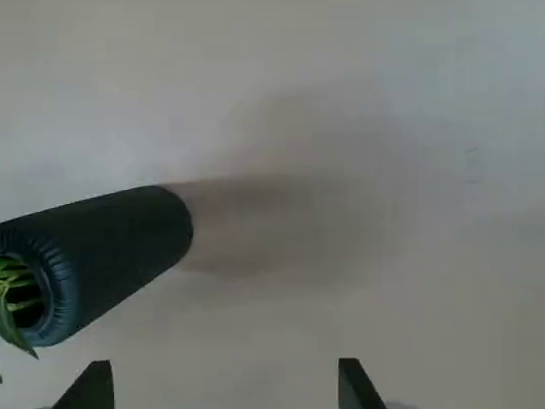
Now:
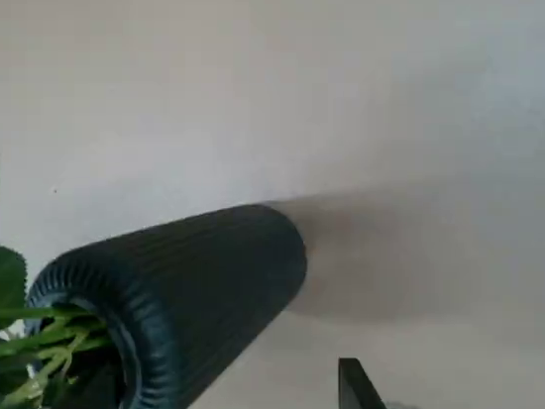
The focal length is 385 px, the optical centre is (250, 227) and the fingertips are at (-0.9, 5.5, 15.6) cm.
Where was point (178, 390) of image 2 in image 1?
[79, 309]
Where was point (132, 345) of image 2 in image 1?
[47, 281]
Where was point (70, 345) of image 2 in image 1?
[6, 280]
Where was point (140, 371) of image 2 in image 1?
[52, 298]
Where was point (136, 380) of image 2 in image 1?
[50, 303]
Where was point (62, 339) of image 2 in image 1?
[1, 277]
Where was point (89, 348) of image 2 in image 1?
[20, 285]
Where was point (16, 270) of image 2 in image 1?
out of view
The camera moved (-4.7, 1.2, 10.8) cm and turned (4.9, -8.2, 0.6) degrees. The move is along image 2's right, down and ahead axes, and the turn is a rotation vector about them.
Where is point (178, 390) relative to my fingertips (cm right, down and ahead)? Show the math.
In image 1: (79, 309)
Lens distortion: small
Without the rotation = (79, 309) rotated by (-4.9, 8.2, -0.6) degrees = (140, 340)
Shift in y = 340 - 390 = -50 px
Pixels from centre = 340 - 227 = 113 px
Depth = (focal length * move down - pixels from centre * move ahead) / shift = (385 * 1.2 - 113 * 10.8) / (-50) = (462 - 1220.4) / (-50) = -758.4 / (-50) = 15.2 cm
Right of the camera = (x - centre x) * depth / focal length = (178 - 250) * 15.2 / 385 = -2.8 cm
Down from the camera = (y - centre y) * depth / focal length = (390 - 227) * 15.2 / 385 = 6.4 cm
Offset = (right, down, depth) - fingertips = (-2.8, 6.4, 15.2) - (-0.9, 5.5, 15.6) = (-1.9, 0.9, -0.4) cm
Between the fingers? yes
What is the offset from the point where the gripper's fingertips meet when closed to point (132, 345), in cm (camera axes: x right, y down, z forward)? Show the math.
In image 1: (47, 281)
Lens distortion: small, but the parallax is too slight for a reliable depth
Estimated depth ≈ 15.0 cm
Right of the camera = (x - centre x) * depth / focal length = (132 - 250) * 15.0 / 385 = -4.6 cm
Down from the camera = (y - centre y) * depth / focal length = (345 - 227) * 15.0 / 385 = 4.6 cm
Offset = (right, down, depth) - fingertips = (-4.6, 4.6, 15.0) - (-0.9, 5.5, 15.6) = (-3.7, -0.9, -0.6) cm
Between the fingers? maybe
